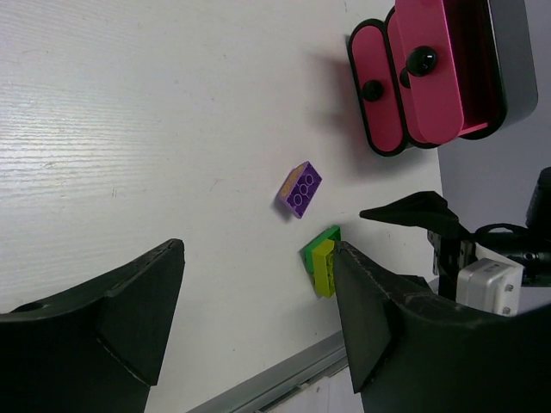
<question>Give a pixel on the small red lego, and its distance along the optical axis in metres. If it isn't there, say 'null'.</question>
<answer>null</answer>
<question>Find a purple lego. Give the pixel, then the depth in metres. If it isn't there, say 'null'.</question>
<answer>(300, 189), 0.388 m</answer>
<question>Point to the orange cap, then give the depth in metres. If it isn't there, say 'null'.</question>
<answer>null</answer>
